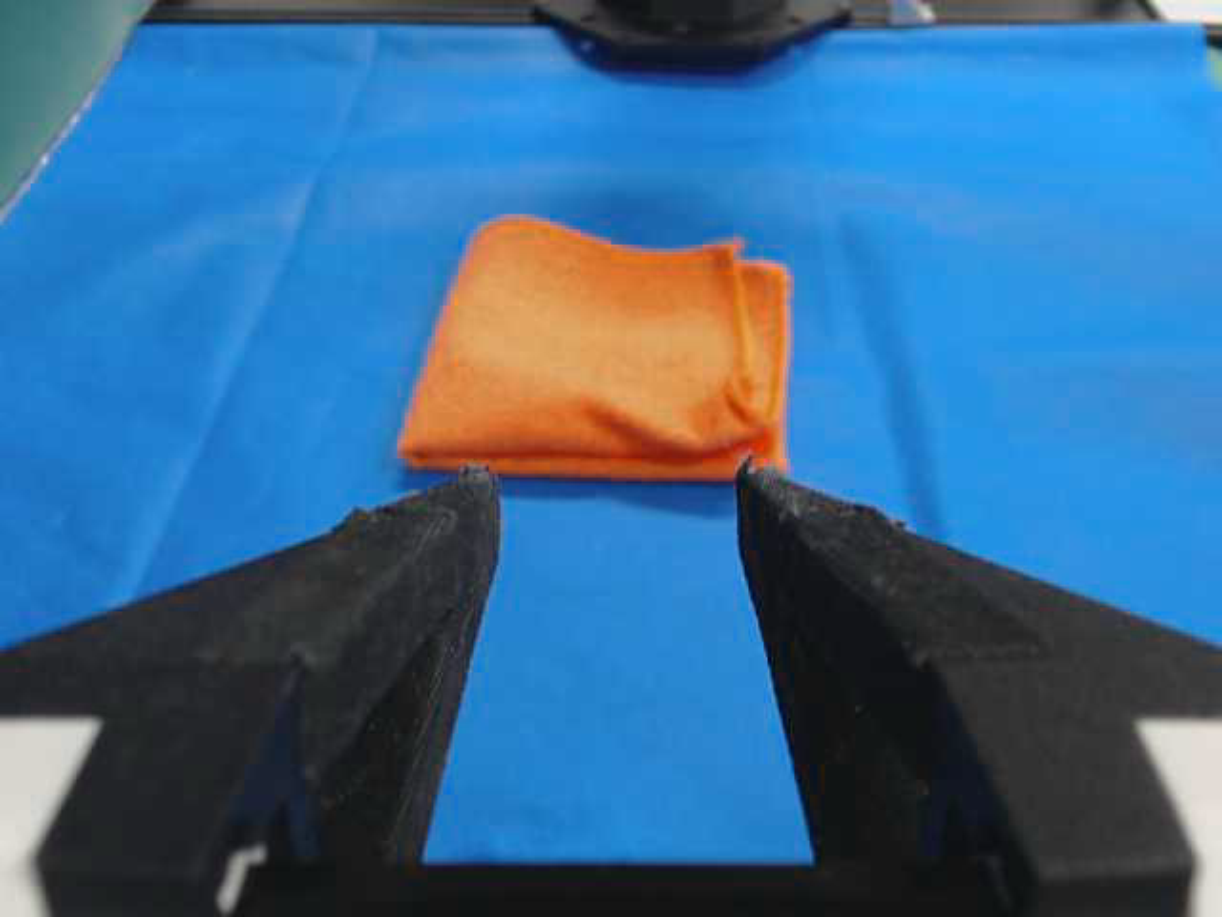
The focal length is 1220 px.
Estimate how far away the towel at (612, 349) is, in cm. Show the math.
Actual size ≈ 14.5 cm
Opposite edges: (432, 342), (787, 357)
Apparent size = √((787 - 432)² + (357 - 342)²) = 355 px
Depth = focal length × actual size / apparent size = 1220 × 14.5 / 355 = 49.8 cm
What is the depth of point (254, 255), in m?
0.588
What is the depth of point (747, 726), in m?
0.380
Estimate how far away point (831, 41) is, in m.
0.759
